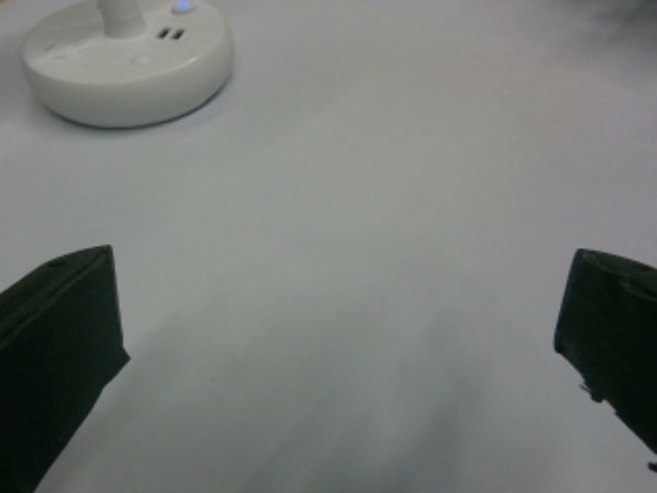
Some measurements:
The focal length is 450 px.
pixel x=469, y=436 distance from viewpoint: 15cm
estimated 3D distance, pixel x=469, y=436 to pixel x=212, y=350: 9cm
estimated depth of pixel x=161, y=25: 26cm
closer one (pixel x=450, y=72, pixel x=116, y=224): pixel x=116, y=224
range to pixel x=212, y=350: 16cm
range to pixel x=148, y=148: 23cm
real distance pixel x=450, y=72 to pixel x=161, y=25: 18cm
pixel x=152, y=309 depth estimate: 17cm
